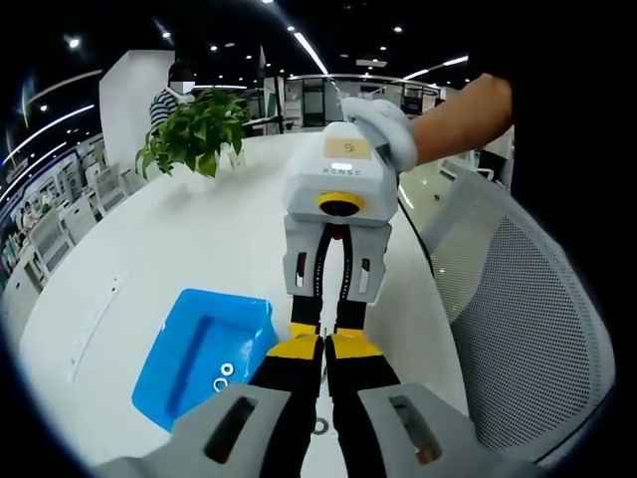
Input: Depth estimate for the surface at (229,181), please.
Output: 666 mm
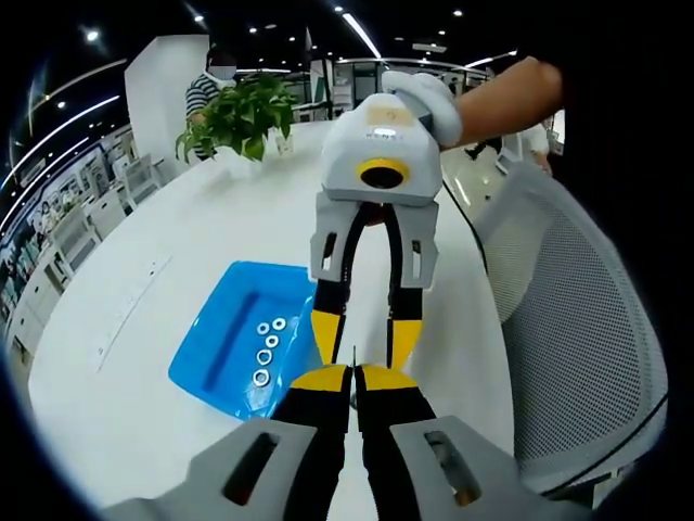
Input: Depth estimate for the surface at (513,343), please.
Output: 231 mm
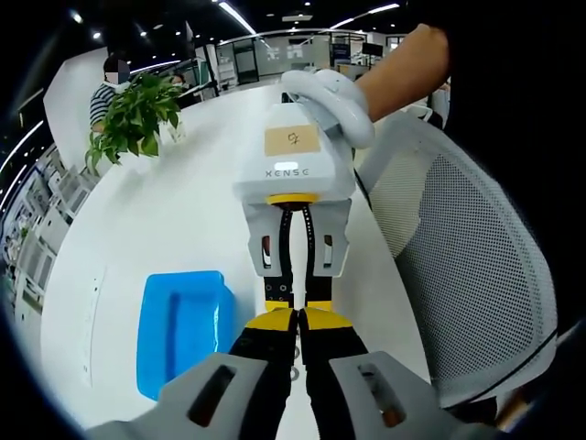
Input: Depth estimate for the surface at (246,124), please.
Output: 653 mm
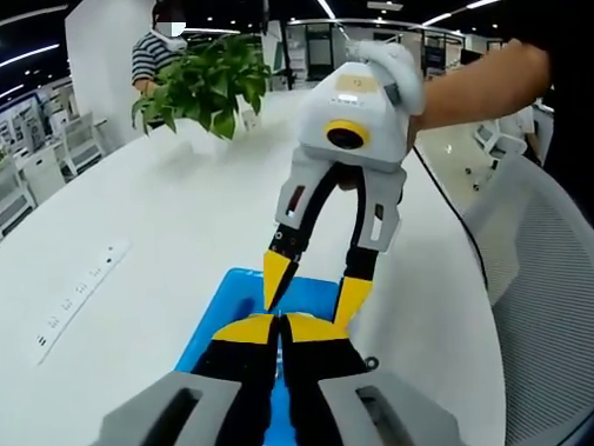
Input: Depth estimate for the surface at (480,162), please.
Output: 2344 mm
